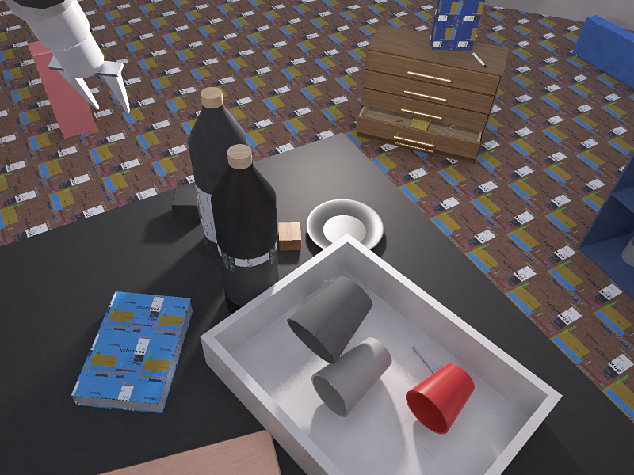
From the viewpoint of this photo, the bottle located at 245,229 is 714 mm away.
From the viewpoint of this photo, the plate located at 343,222 is 1026 mm away.
From the viewpoint of this photo, the cup located at 331,318 is 720 mm away.
From the viewpoint of this photo, the block located at 289,236 is 964 mm away.
From the viewpoint of this photo, the point at 393,381 is 805 mm away.
From the viewpoint of this photo, the point at 313,140 is 2441 mm away.
The depth of the point at 154,330 is 818 mm.
